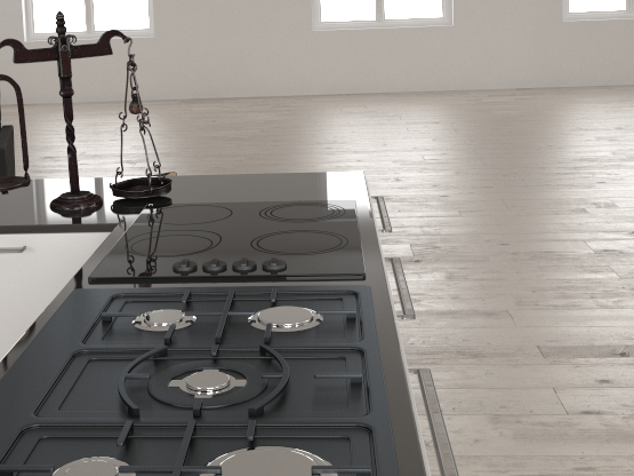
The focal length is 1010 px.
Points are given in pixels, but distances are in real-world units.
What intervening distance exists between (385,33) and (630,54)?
3.04 meters

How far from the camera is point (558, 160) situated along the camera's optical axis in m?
7.87

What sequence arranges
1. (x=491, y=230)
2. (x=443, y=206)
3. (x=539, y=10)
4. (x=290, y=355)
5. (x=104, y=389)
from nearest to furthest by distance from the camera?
(x=104, y=389) < (x=290, y=355) < (x=491, y=230) < (x=443, y=206) < (x=539, y=10)

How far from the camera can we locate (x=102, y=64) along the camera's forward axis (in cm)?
1288

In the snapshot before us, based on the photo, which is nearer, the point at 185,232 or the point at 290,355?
the point at 290,355

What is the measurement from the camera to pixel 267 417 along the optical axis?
1.27 metres

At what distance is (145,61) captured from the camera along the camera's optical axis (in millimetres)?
12863

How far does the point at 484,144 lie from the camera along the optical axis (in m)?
8.70

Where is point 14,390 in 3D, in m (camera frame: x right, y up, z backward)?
(-0.40, -0.20, -1.35)

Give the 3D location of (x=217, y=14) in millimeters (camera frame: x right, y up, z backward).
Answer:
(-1267, 2854, -12708)

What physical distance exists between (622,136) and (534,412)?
593 cm

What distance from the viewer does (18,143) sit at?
9559 millimetres

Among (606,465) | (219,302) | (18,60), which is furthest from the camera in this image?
(606,465)

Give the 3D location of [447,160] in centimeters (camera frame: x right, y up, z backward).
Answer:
(101, 61, -800)

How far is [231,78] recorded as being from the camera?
12909 mm

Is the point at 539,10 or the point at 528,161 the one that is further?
the point at 539,10

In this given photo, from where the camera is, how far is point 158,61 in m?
12.9

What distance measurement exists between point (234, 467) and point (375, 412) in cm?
21

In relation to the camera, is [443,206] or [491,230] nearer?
[491,230]

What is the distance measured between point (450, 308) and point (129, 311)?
9.74ft

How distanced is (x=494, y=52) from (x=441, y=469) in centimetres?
1203

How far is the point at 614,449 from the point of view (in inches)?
127

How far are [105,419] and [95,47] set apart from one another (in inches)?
54.8
